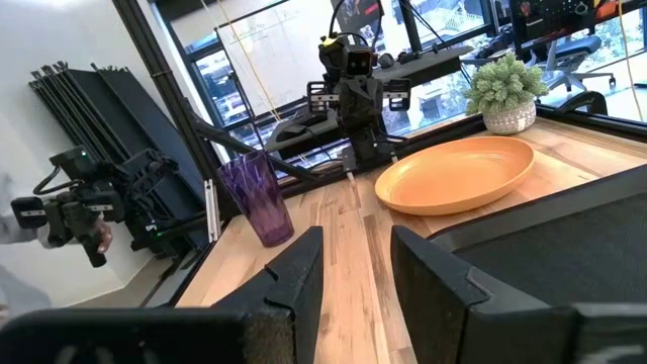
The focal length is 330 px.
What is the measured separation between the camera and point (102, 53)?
106.19 inches

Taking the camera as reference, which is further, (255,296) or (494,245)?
(494,245)

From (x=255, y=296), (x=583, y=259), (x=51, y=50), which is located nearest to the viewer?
(x=255, y=296)

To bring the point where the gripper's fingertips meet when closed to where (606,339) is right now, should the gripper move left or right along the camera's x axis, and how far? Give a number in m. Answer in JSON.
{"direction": "right", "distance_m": 0.020}

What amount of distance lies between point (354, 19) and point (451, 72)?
441 mm

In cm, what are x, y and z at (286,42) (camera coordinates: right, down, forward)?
(-43.9, -140.9, 329.3)

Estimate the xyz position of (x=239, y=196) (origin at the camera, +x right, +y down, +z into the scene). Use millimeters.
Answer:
(-152, 23, 547)

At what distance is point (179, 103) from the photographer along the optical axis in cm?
70.0

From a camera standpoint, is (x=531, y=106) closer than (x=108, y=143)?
Yes

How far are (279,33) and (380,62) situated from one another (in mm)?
2156

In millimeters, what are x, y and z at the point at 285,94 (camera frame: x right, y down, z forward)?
(-468, -929, 3447)

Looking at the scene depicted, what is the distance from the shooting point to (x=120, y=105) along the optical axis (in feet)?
8.740

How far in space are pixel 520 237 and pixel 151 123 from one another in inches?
125.88

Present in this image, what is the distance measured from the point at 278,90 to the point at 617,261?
3.403m

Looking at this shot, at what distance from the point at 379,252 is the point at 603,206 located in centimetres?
26.4

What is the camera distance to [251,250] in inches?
23.82

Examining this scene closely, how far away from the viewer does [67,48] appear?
2.414 m

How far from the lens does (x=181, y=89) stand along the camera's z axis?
718 millimetres

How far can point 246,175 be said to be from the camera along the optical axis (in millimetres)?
531

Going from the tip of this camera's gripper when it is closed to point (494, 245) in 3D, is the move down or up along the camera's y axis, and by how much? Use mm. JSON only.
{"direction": "down", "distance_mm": 53}

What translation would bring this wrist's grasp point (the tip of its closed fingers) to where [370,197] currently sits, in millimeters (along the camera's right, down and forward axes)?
(66, 10, 518)

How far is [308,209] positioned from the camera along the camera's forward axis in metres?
0.686

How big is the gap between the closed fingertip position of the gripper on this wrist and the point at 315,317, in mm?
33

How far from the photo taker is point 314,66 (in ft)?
11.008

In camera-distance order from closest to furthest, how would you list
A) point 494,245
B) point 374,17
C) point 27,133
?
point 494,245 → point 374,17 → point 27,133

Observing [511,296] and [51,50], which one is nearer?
[511,296]

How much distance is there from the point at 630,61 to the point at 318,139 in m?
3.229
